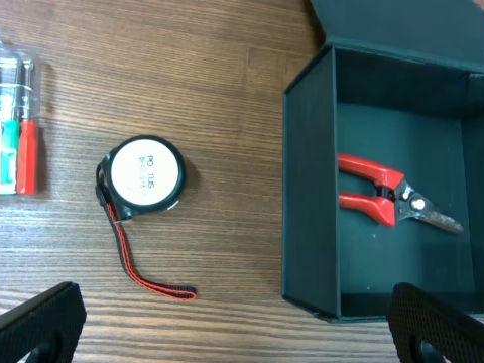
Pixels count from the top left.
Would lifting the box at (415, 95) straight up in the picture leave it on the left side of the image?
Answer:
No.
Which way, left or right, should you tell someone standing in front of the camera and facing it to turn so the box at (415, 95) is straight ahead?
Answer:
Left.
